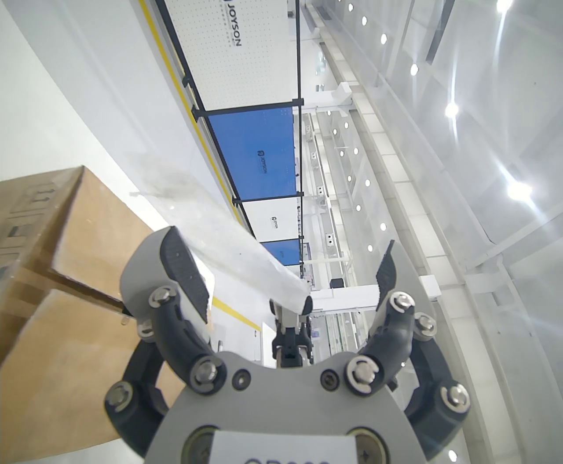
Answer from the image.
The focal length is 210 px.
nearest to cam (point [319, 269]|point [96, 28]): Point [96, 28].
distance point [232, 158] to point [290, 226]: 1.76 m.
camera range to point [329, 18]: 8.37 m.
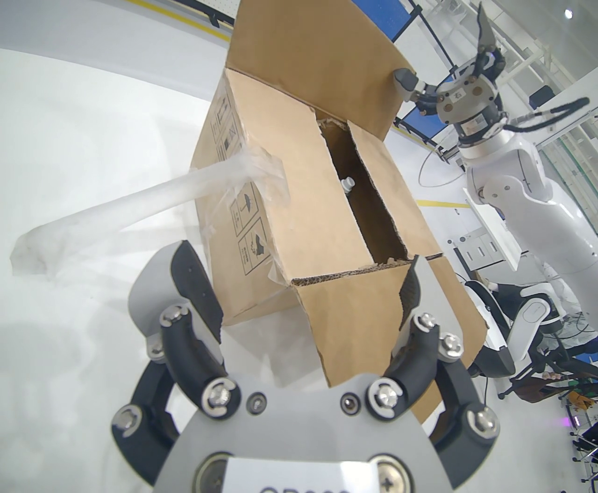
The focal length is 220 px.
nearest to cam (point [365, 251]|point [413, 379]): Point [413, 379].
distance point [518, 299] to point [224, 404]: 2.35 m.
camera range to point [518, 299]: 1.64 m.
